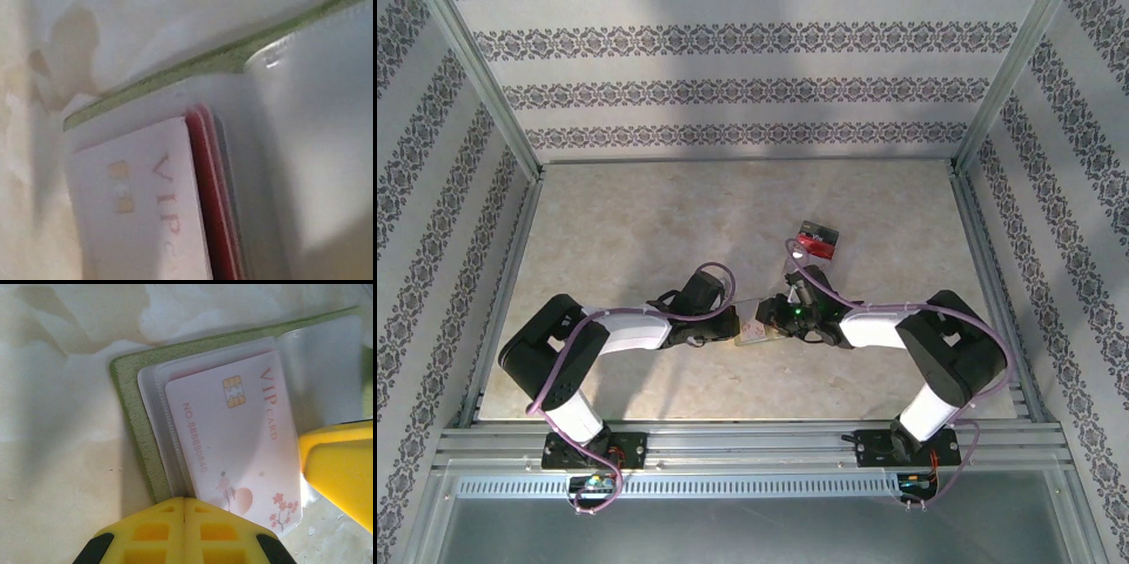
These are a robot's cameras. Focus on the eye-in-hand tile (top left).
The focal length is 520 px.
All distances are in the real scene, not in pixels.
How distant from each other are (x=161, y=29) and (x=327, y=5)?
0.043 m

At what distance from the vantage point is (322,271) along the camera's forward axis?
93 mm

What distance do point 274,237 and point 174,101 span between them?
0.036 m

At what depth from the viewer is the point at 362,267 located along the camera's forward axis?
0.288 ft

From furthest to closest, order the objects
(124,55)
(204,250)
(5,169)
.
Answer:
(5,169) → (124,55) → (204,250)

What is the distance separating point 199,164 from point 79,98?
0.210ft

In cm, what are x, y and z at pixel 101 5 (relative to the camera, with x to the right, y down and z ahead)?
(-2.2, -3.4, 13.5)

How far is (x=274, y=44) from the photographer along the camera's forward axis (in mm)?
97

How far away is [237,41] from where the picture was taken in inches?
4.08

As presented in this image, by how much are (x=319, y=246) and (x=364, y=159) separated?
0.74 inches

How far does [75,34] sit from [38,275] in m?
0.087

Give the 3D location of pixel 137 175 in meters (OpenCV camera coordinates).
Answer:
(-0.010, 0.007, 0.104)

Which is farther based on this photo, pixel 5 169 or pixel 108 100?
pixel 5 169

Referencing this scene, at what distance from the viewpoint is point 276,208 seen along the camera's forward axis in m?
0.100

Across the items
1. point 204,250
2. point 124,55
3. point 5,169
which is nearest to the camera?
point 204,250

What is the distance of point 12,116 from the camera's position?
0.179 metres

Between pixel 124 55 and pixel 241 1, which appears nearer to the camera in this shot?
pixel 241 1

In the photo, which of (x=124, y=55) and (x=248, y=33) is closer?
(x=248, y=33)

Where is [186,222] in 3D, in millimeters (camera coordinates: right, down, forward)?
(0, 15, 94)

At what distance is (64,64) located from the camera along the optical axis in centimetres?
15.1

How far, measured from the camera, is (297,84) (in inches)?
3.73

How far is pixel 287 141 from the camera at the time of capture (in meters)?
0.097
